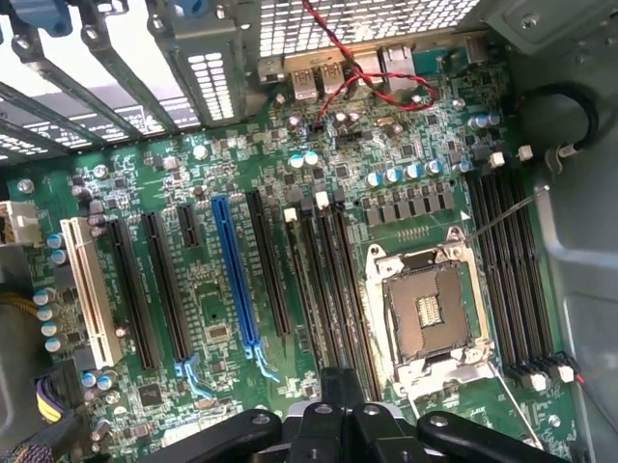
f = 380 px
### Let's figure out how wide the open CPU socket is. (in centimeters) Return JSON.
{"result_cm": 7.9}

